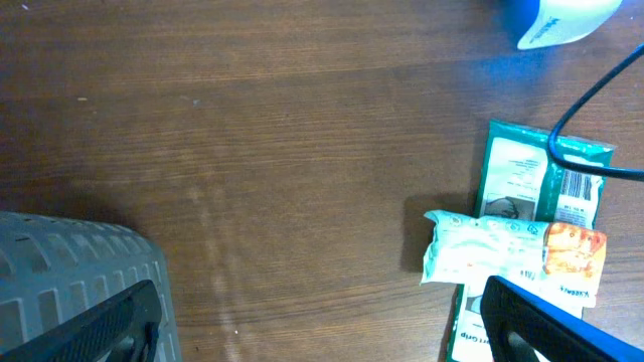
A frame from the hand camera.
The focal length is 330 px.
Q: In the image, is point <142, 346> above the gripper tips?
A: No.
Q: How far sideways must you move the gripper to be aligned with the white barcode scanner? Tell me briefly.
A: Best guess: 10.0 inches right.
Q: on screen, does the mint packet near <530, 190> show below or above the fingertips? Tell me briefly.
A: The mint packet near <530, 190> appears above the fingertips in the shot.
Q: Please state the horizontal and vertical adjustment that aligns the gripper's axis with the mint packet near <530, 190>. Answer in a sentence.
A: It's 8.9 inches right and 3.6 inches down.
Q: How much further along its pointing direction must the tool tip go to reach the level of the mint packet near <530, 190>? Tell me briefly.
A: 9.6 inches ahead.
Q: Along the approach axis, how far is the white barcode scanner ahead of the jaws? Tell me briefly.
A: Still 12.1 inches.
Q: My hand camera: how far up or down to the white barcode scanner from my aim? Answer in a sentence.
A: Move 3.0 inches up.
